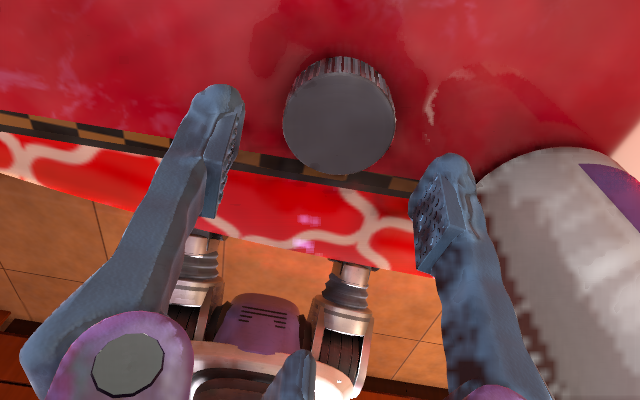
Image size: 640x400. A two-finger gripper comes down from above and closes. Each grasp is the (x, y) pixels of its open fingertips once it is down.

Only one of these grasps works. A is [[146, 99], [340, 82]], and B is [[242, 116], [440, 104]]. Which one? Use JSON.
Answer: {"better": "B", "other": "finger_hits_object"}

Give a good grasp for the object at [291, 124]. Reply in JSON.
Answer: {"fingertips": [[261, 107], [416, 114]]}

